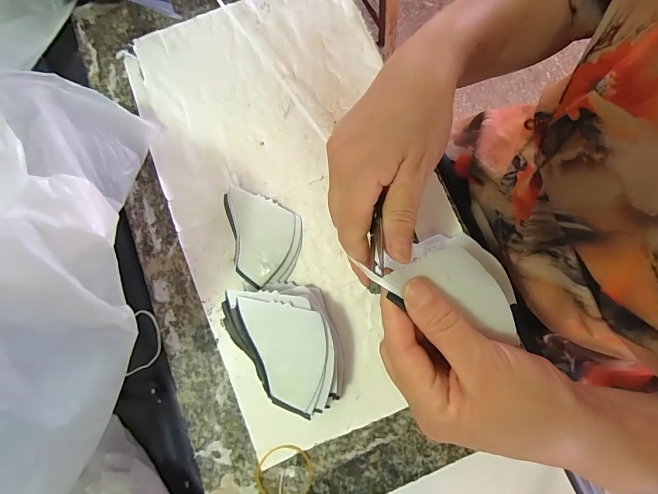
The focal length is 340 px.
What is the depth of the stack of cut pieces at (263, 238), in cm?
32.3
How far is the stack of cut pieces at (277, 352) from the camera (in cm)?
28.8
